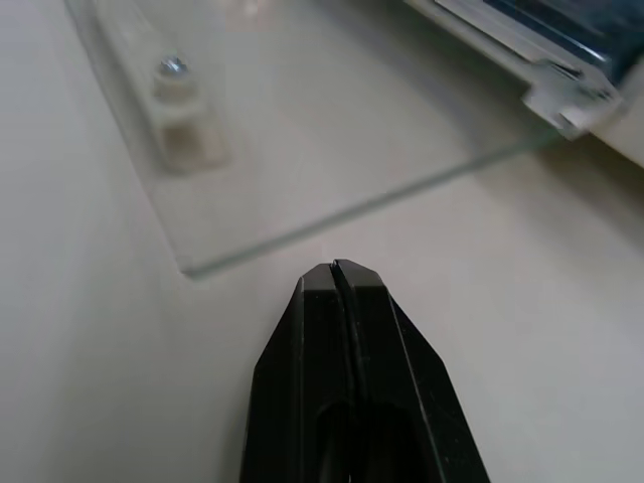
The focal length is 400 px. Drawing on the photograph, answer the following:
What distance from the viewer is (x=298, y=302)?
0.246ft

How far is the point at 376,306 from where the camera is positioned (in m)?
0.071

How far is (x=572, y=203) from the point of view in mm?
134

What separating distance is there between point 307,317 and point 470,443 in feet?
0.101

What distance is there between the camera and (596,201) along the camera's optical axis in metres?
0.136

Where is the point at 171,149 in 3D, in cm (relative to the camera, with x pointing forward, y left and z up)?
(12.2, 4.5, 2.8)

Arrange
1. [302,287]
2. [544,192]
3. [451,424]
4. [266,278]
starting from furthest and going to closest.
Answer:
[544,192] > [266,278] > [302,287] > [451,424]

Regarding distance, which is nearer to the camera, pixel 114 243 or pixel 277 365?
pixel 277 365

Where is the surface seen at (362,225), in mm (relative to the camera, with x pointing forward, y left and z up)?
(114, -13, 4)

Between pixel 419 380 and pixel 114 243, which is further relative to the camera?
pixel 114 243

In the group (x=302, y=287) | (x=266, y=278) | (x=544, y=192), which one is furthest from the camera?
(x=544, y=192)

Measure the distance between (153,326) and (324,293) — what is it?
0.156ft

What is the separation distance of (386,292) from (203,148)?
8.0 cm

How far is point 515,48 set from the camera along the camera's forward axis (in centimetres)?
12.6

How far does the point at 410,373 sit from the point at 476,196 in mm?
87

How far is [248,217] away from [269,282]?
0.071ft

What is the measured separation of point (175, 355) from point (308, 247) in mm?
43

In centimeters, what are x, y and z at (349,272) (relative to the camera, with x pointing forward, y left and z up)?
(8.4, -0.7, -0.7)

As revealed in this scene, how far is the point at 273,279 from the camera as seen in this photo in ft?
0.337

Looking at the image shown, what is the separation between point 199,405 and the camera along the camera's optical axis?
0.283 feet

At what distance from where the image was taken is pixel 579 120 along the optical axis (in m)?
0.119

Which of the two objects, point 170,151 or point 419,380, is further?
point 170,151

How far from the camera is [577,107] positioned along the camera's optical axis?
119 mm
